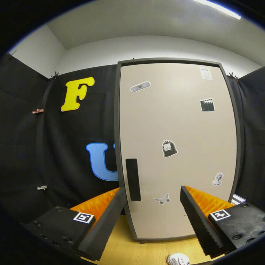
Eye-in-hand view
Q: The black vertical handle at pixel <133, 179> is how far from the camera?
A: 30.3cm
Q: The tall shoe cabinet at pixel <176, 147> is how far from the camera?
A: 28.8cm
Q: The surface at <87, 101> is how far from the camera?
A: 77.9cm
